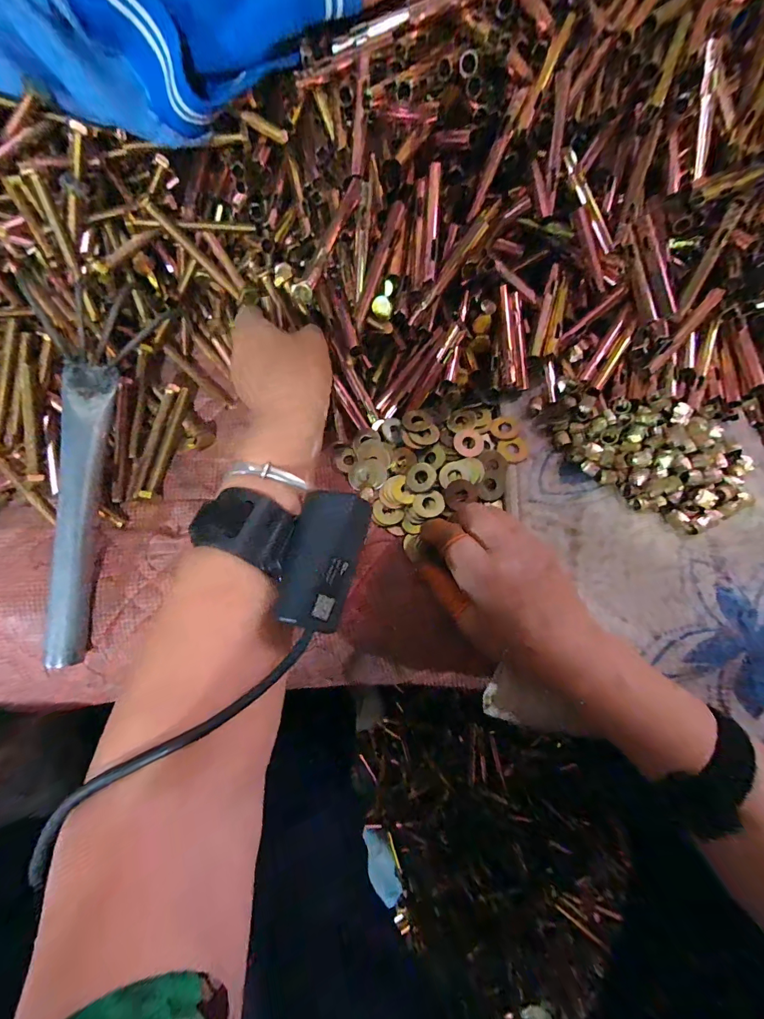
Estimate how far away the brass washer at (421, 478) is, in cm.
31.3
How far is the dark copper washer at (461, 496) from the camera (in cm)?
30.3
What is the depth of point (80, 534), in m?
0.274
